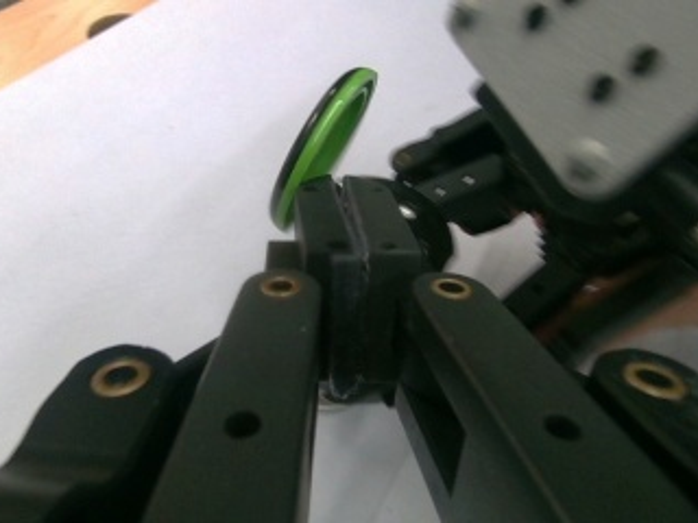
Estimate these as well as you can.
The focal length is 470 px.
Pick the nearer of the spot at pixel (145,35) and the spot at pixel (1,382).
Answer: the spot at pixel (1,382)
Order the spot at pixel (389,27) and the spot at pixel (690,88) by distance to the camera: which is closest?
Answer: the spot at pixel (690,88)
Depth of the spot at pixel (574,116) from the viewer? In cm, please.
Answer: 10.0 centimeters
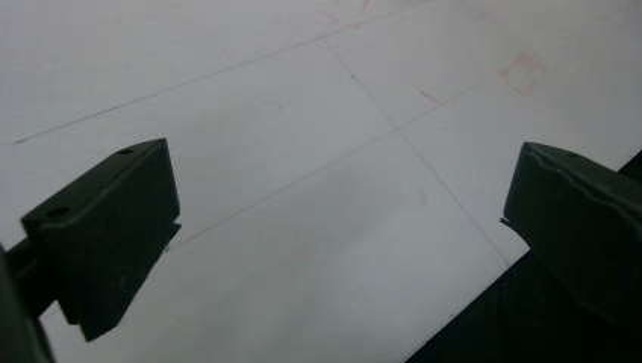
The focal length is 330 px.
Pick the nearer of the spot at pixel (302,167) and the spot at pixel (379,32).
Answer: the spot at pixel (302,167)
Order the spot at pixel (497,120) and the spot at pixel (309,152) by distance to the camera: which is closest?
Answer: the spot at pixel (309,152)
Depth of the spot at pixel (424,100) from the viewer? In cm, please.
Answer: 23.3 centimeters
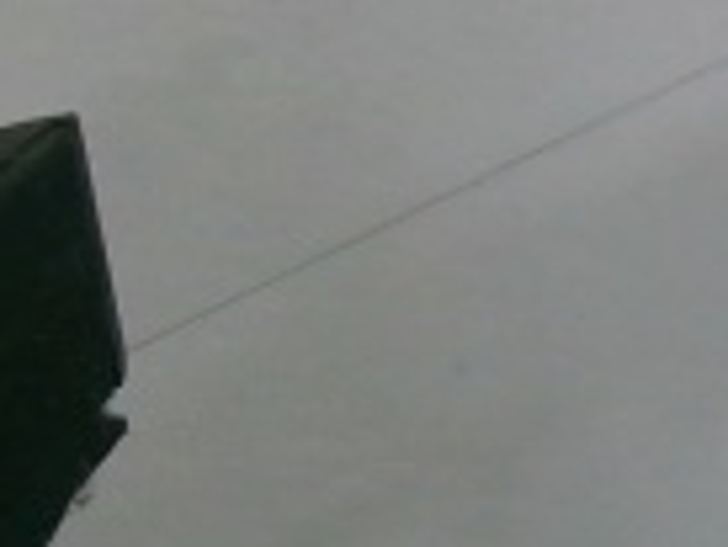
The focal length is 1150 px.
Depth of the spot at pixel (438,406) from the viewer? In cm, please.
Answer: 16.2 centimeters
